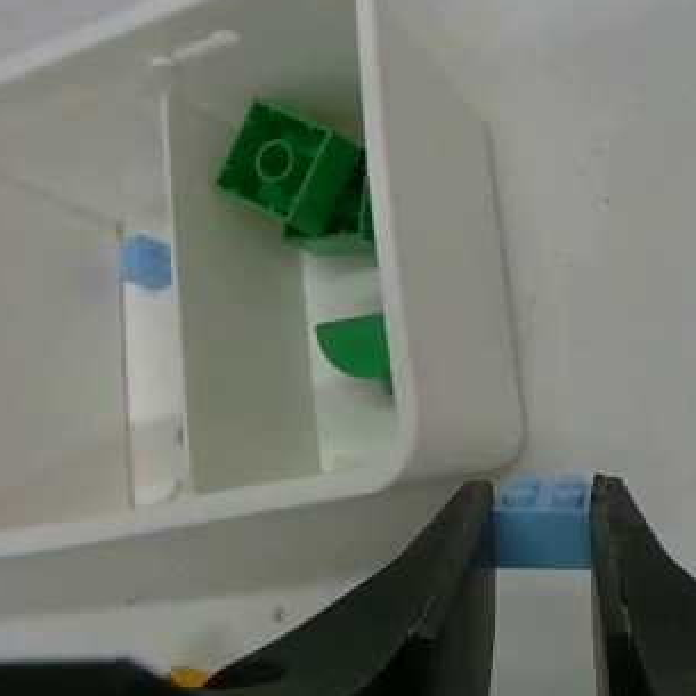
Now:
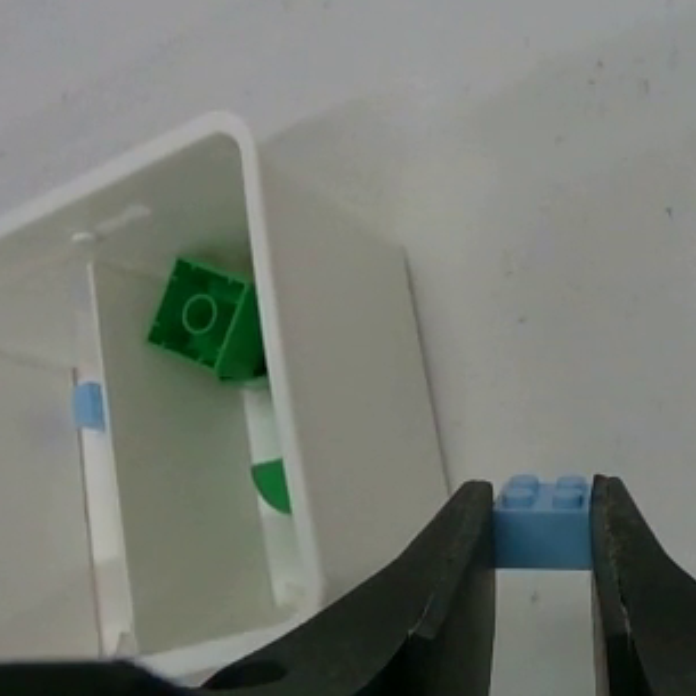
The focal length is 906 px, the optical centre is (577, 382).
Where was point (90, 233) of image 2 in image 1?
[169, 60]
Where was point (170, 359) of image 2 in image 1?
[238, 206]
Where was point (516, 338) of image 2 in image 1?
[600, 219]
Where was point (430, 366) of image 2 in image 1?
[504, 242]
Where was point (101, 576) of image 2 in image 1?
[138, 437]
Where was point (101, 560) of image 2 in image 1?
[140, 420]
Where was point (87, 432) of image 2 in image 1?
[130, 287]
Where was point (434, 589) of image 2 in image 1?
on the gripper
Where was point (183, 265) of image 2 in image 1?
[260, 108]
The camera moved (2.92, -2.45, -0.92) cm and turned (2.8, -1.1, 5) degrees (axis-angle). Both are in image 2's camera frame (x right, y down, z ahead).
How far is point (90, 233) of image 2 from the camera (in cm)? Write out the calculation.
Same point in image 1: (169, 60)
Lens distortion: small
Corrected for the turn = (169, 60) rotated by (-2.8, 1.1, -5) degrees = (172, 146)
Shift in y = 146 - 233 = -87 px
Pixels from centre = 146 - 382 = -236 px
Depth = (focal length · move down - pixels from centre · move ahead) / shift = (906 · (-2.45) - (-236) · (-0.92)) / (-87) = (-2219.7 - 217.12) / (-87) = -2436.82 / (-87) = 28.0 cm
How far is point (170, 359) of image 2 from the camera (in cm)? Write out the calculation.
Same point in image 1: (238, 206)
Lens distortion: small
Corrected for the turn = (238, 206) rotated by (-2.8, 1.1, -5) degrees = (248, 281)
Shift in x = 248 - 170 = 78 px
Pixels from centre = 248 - 577 = -329 px
Depth = (focal length · move right - pixels from centre · move ahead) / shift = (906 · 2.92 - (-329) · (-0.92)) / 78 = (2645.52 - 302.68) / 78 = 2342.84 / 78 = 30.0 cm
